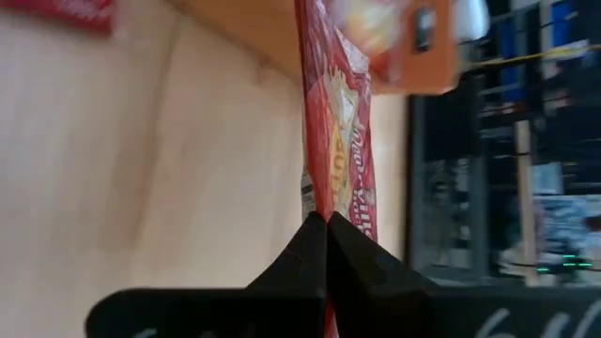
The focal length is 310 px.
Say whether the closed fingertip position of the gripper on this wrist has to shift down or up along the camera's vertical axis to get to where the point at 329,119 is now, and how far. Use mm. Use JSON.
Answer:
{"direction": "up", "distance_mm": 38}

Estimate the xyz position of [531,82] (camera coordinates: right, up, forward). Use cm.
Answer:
(186.8, 70.6, 241.7)

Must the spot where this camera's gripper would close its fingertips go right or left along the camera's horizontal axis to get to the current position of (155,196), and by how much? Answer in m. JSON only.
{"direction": "left", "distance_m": 0.099}

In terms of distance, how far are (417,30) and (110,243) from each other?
1.020ft

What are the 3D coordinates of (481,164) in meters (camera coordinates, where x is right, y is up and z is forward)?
(1.498, 0.044, 2.475)

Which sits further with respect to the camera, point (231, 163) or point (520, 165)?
point (520, 165)

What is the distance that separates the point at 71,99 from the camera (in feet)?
0.517

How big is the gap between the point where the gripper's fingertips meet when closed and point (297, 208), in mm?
181

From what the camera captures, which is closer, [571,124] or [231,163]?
[231,163]

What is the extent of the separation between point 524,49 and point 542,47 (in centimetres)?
32.9

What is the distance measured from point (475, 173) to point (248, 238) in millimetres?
2706

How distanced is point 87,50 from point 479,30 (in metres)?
2.757

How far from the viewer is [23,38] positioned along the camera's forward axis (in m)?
0.144

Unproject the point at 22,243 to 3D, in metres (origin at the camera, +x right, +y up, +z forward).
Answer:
(-0.128, -0.034, 0.140)

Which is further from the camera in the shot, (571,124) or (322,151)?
(571,124)

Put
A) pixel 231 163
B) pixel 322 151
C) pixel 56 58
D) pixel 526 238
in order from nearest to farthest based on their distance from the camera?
pixel 322 151, pixel 56 58, pixel 231 163, pixel 526 238

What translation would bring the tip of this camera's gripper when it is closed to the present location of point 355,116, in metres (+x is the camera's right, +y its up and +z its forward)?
(0.016, 0.043, 0.032)

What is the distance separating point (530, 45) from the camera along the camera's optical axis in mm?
3536

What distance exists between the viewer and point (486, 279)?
2404 millimetres

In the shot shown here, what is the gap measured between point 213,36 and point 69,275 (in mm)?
179

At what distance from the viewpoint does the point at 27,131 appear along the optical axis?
0.471 feet

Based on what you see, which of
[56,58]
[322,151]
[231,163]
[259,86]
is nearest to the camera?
[322,151]

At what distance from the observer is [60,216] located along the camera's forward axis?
151 mm

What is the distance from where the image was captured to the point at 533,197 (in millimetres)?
2354

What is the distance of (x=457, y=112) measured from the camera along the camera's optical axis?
2157mm

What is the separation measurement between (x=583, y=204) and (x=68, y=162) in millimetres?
3088

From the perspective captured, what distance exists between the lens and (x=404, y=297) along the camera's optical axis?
0.151 ft
